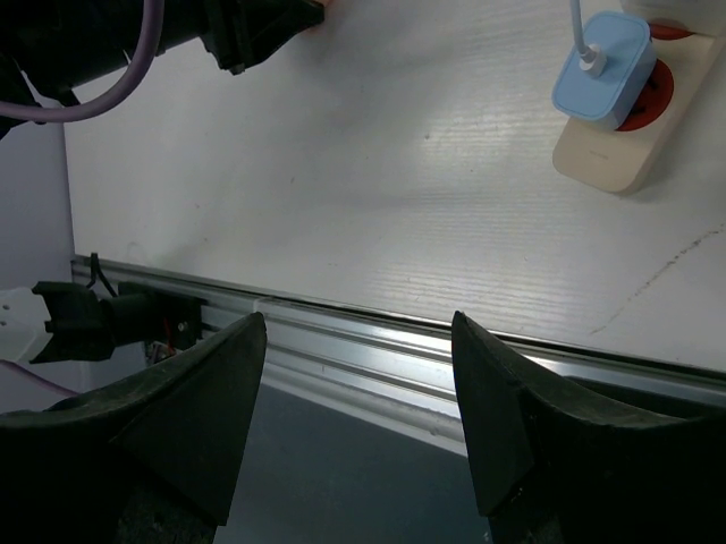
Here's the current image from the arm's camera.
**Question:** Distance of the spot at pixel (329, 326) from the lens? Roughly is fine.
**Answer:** 0.41 m

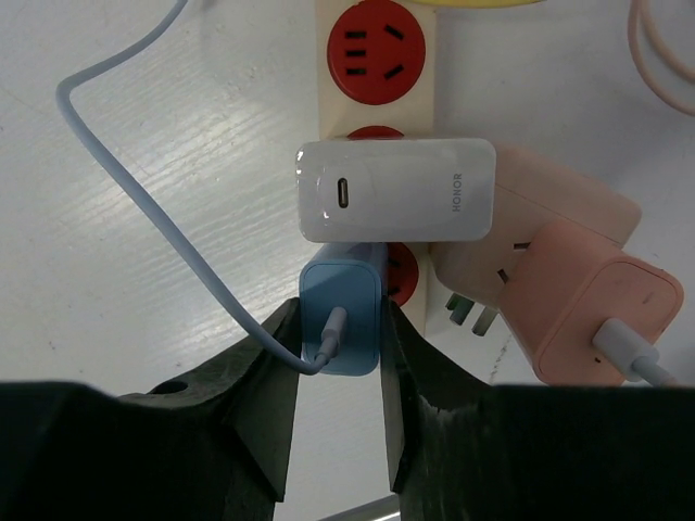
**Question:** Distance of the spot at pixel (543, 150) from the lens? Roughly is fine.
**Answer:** 0.20 m

